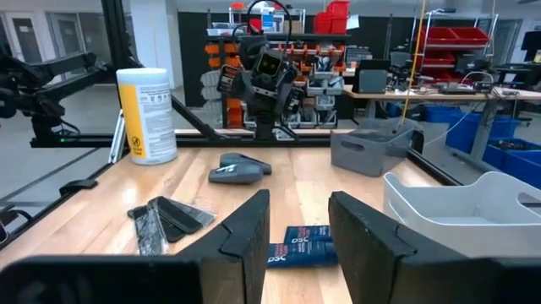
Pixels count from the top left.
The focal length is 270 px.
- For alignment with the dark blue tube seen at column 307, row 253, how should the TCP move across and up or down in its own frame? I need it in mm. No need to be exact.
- right by 32 millimeters and down by 176 millimeters
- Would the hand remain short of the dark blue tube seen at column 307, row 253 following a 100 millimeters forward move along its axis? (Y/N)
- Y
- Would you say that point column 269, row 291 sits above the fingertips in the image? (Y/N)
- N
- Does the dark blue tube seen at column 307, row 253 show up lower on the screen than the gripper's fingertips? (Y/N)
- Y
